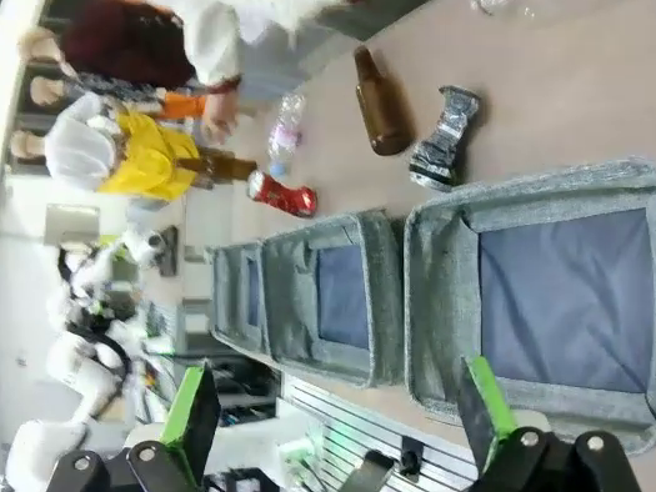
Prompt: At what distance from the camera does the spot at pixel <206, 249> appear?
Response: roughly 240.2 centimeters

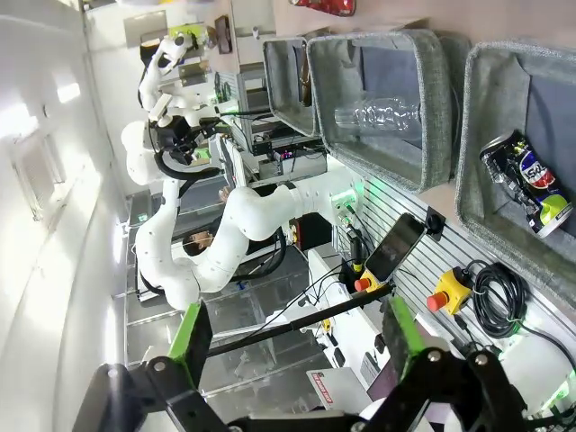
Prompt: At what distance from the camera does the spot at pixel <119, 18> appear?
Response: roughly 407.3 centimeters

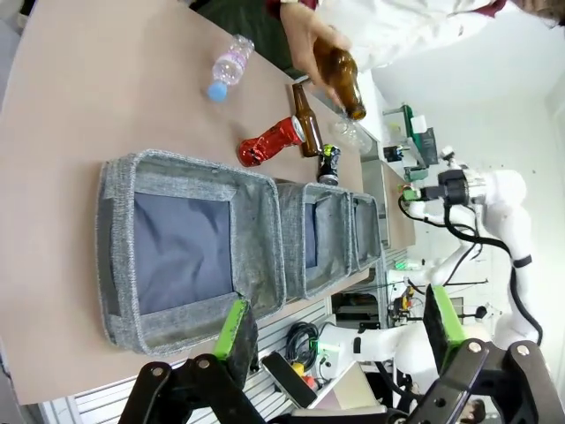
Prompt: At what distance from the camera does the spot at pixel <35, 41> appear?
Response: roughly 25.6 centimeters

